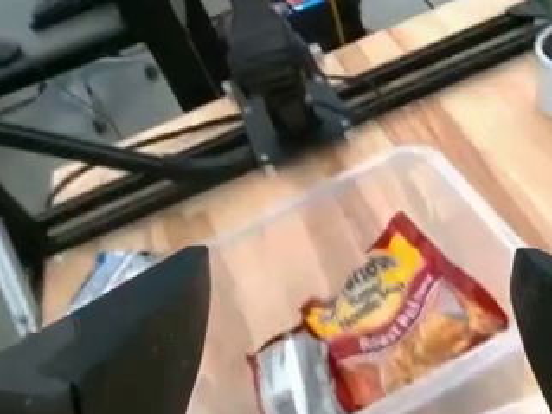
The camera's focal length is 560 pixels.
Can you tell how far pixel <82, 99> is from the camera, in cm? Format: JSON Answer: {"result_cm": 286.9}
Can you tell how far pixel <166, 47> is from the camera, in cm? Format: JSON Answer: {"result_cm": 110.5}
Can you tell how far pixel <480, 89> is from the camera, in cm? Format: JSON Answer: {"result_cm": 69.7}
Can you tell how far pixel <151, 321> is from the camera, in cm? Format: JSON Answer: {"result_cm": 7.8}
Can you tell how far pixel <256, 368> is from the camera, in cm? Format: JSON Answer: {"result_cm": 49.9}
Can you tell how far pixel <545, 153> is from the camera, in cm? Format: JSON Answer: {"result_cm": 59.1}
